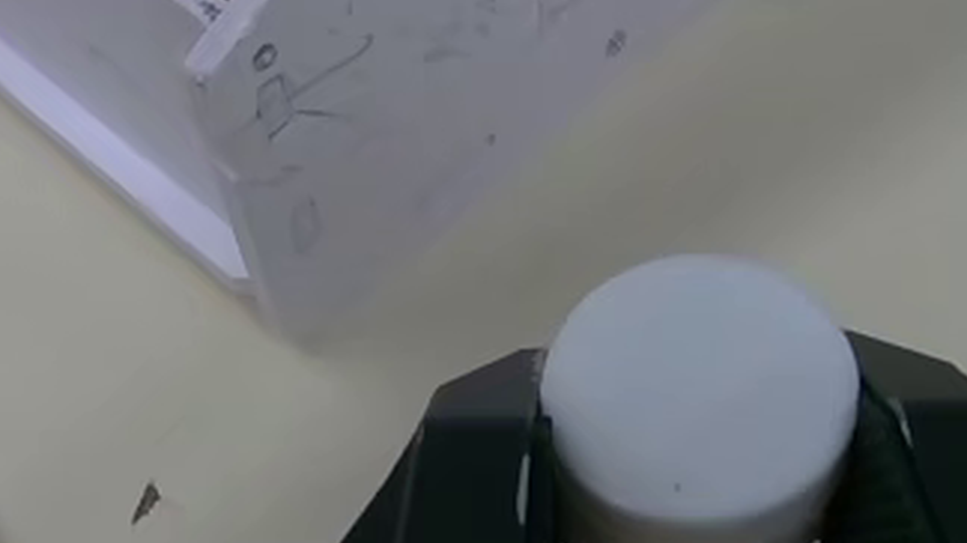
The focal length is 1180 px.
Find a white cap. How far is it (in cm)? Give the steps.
Pixel: (696, 383)
Edge pixels: (556, 443), (849, 443)
Size in pixels = 849 − 556 = 293 px
Actual size ≈ 2.0 cm
Distance = focal length × actual size / size in pixels = 1180 × 2.0 / 293 = 8.1 cm
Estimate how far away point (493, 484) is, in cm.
7.3
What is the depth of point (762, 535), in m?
0.080
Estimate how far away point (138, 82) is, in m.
0.184
